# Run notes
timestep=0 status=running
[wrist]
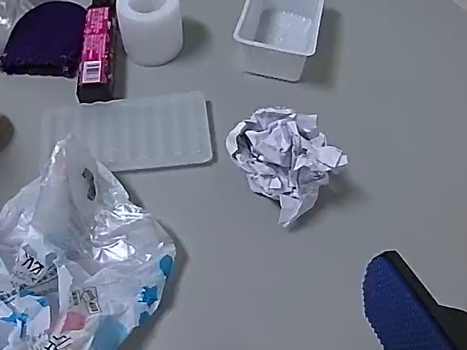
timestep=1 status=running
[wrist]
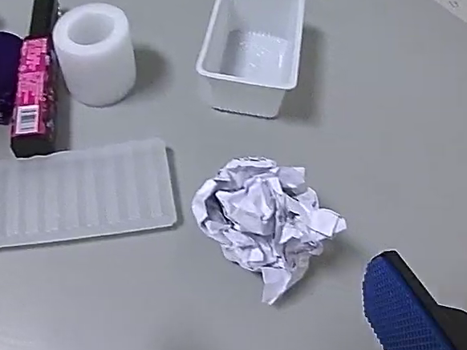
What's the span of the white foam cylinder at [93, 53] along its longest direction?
6.1 centimeters
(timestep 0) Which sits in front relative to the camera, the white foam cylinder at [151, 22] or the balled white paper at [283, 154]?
The balled white paper
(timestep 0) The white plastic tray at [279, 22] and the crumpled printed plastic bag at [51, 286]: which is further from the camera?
The white plastic tray
